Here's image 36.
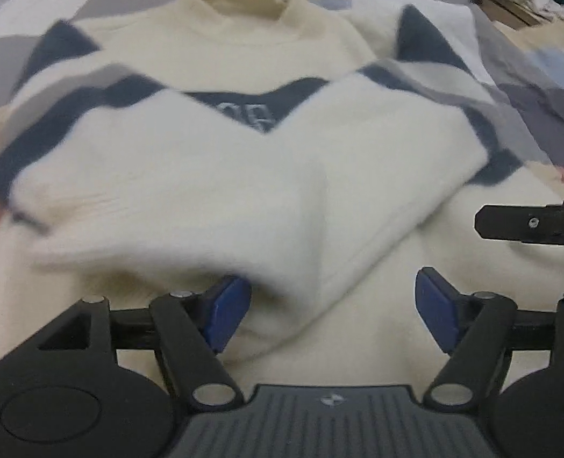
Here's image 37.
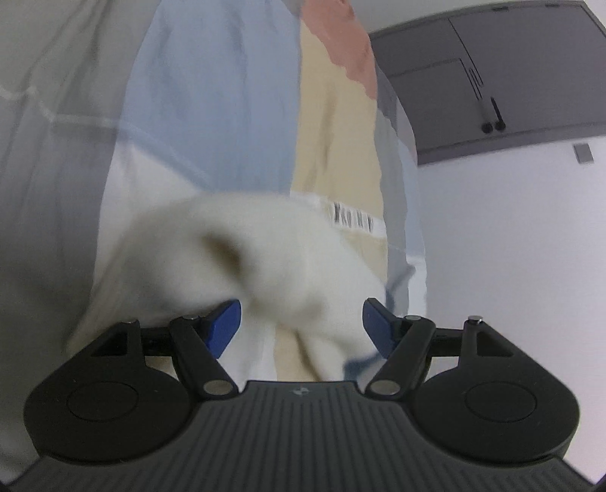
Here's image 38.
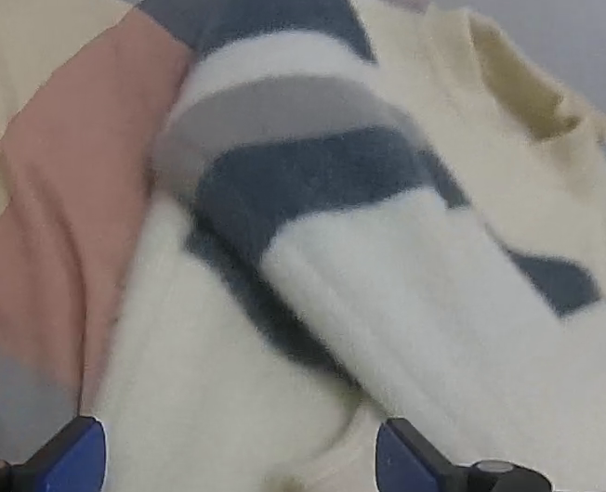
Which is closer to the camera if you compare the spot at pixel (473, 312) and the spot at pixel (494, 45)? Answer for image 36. The spot at pixel (473, 312)
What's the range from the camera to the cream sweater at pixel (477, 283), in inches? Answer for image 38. 11.8 inches
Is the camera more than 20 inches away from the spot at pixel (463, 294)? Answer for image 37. Yes
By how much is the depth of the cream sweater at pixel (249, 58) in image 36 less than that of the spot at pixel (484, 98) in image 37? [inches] 25.4 inches
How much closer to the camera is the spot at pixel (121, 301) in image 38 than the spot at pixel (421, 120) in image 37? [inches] 38.9 inches
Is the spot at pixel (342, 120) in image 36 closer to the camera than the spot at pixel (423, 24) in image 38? Yes
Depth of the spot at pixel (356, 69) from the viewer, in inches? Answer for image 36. 14.3 inches
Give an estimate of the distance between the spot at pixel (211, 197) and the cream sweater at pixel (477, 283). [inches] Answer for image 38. 4.9 inches
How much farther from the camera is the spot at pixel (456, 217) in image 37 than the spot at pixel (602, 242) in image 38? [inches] 22.5 inches
